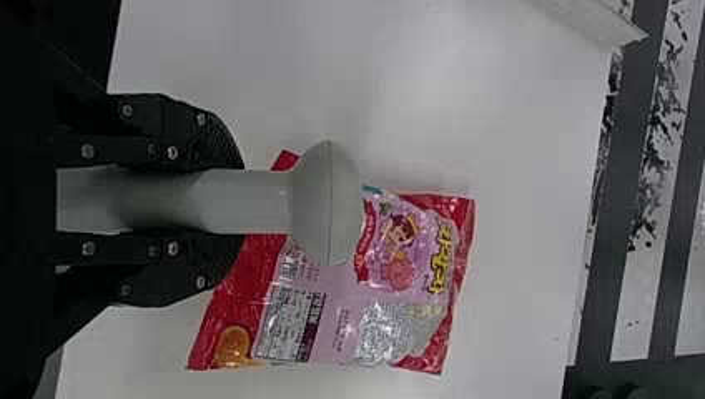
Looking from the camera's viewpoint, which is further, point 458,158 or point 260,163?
point 458,158

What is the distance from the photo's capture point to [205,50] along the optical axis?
28.7 cm

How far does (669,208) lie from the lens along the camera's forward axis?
215.9cm

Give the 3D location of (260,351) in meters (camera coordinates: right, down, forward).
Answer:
(-0.071, 0.111, 0.259)

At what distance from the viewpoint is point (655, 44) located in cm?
197.1

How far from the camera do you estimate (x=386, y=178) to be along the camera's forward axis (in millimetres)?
372

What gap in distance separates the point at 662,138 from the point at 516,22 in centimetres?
227.1

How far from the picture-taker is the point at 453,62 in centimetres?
39.9

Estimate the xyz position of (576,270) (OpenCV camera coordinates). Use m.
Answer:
(0.317, 0.105, 0.521)

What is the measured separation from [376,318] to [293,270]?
0.264ft

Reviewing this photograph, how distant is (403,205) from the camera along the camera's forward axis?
1.027 ft

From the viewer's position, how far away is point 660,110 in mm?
2040

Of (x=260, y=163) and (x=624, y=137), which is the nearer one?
(x=260, y=163)

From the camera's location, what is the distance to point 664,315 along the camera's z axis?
221.6 cm

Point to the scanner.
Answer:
[325,203]

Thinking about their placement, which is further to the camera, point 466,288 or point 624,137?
point 624,137

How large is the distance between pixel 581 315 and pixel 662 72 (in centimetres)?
144.9

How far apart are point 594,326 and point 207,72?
2236 mm

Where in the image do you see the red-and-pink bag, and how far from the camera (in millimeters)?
[399,256], 299 millimeters
